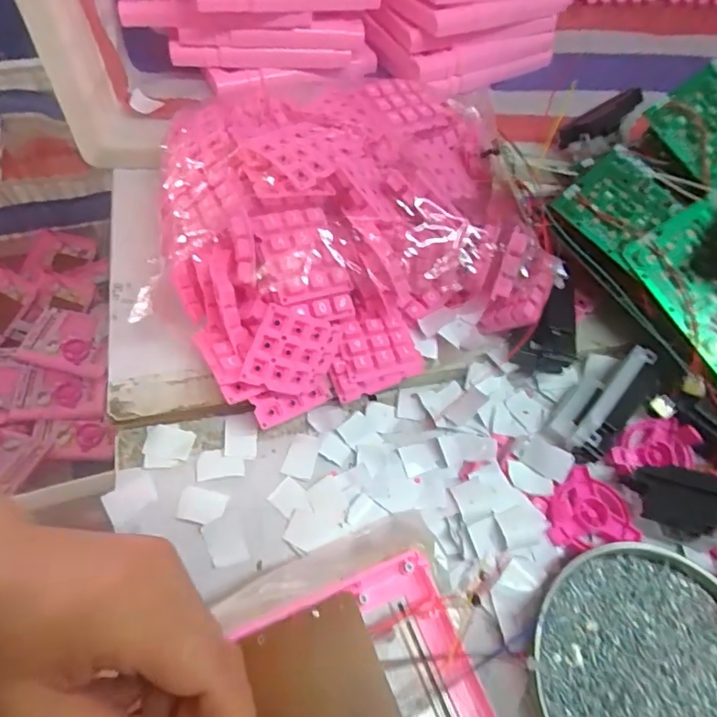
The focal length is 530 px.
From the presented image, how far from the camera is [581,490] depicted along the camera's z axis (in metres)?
0.341

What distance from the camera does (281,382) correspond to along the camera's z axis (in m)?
0.329

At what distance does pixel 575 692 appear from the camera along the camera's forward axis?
288 mm

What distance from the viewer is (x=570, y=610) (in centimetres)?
30.5

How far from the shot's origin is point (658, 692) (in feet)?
0.945

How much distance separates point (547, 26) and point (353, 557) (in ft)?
1.758

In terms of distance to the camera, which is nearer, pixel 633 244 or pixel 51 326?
pixel 633 244

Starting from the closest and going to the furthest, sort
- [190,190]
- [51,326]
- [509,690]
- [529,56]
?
[509,690]
[190,190]
[529,56]
[51,326]

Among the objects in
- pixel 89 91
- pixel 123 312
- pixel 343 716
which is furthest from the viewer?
pixel 89 91

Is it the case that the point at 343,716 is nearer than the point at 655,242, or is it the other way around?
the point at 343,716

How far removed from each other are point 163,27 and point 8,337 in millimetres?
887

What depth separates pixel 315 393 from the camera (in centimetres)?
35.2

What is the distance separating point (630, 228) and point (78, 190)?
1158 mm

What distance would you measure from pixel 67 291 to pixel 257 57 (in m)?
0.862

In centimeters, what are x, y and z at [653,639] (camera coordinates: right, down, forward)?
(16.8, 16.0, 30.3)

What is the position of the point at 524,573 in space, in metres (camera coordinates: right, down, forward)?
(0.098, 0.127, 0.313)

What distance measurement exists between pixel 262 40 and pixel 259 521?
408 millimetres

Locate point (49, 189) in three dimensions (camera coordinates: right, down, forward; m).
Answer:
(-0.660, -0.361, 1.138)

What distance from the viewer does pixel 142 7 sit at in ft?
1.452

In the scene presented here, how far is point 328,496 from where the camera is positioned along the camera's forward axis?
0.335 metres

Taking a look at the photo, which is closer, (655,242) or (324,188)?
(324,188)

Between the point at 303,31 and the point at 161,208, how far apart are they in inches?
9.22

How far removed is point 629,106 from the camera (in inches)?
18.89
